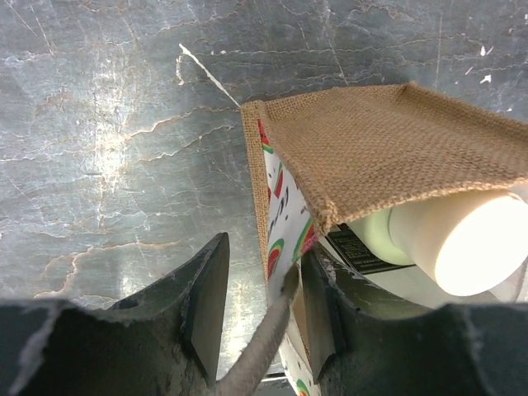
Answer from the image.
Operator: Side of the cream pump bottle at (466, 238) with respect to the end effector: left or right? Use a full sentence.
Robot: With respect to the fingers, the cream pump bottle at (466, 238) is located on the right.
